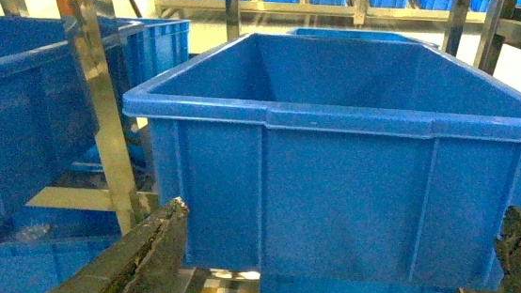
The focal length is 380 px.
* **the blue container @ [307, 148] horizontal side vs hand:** left
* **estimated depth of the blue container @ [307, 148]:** 292 millimetres
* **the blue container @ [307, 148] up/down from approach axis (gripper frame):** 90 millimetres down
